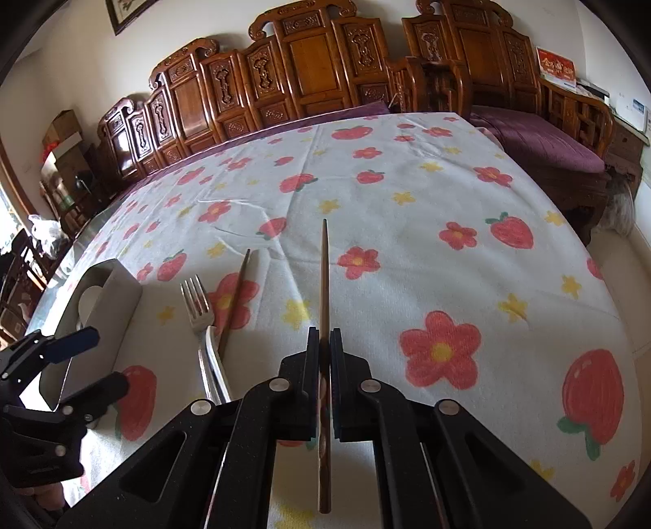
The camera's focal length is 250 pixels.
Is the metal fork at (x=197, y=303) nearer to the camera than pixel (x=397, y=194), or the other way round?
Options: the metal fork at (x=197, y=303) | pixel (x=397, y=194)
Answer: the metal fork at (x=197, y=303)
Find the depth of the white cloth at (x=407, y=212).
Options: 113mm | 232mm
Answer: 232mm
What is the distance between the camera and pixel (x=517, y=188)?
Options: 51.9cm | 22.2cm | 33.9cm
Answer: 22.2cm
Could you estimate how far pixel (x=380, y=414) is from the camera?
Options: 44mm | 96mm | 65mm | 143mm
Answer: 65mm
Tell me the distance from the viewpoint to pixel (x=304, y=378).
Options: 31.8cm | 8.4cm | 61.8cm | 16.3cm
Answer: 8.4cm
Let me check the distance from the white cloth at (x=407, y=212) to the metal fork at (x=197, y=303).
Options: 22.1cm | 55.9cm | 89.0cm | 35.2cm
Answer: 22.1cm
